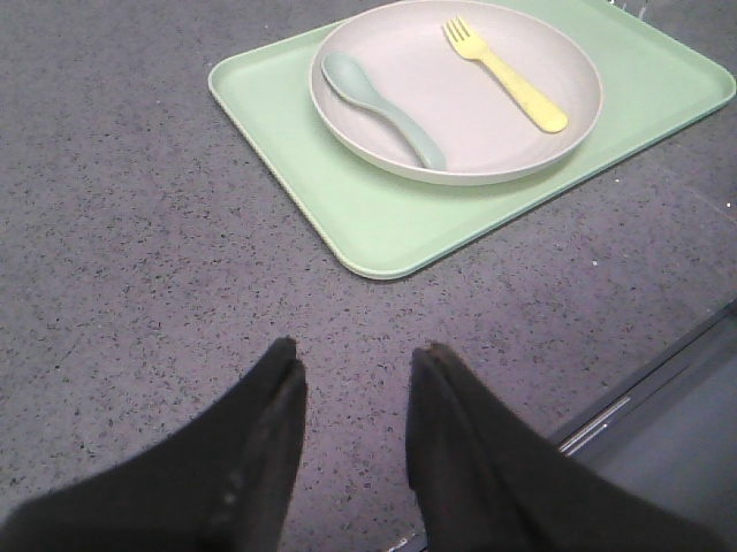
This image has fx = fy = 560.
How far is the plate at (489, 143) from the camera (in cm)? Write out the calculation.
Physical span ≈ 21.9 cm
Opposite edges: (310, 93), (602, 93)
Span in the image = 602 − 310 = 292 px
Distance = focal length × physical span ÷ span in the image = 560 × 21.9 ÷ 292 = 42.0 cm
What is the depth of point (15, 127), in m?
0.44
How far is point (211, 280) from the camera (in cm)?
35.3
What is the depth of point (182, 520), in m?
0.06
